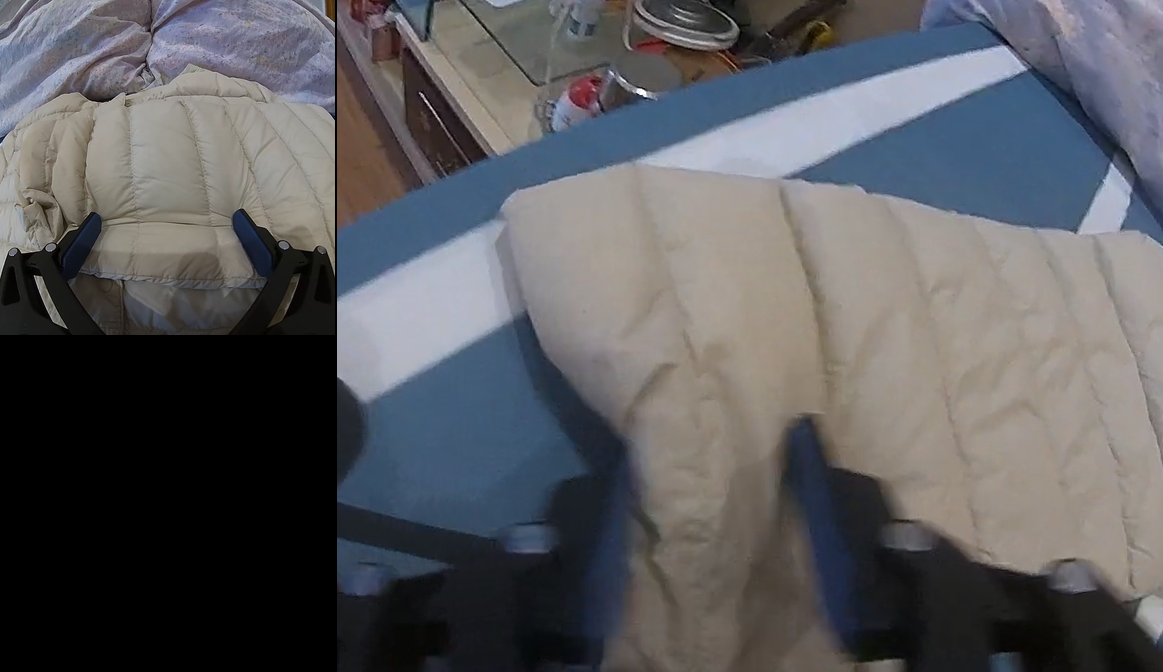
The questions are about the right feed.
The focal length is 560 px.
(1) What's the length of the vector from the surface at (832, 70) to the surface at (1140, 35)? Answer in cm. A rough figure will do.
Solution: roughly 30 cm
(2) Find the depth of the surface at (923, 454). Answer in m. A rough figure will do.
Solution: 0.14 m or so.
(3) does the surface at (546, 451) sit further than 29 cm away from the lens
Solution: No
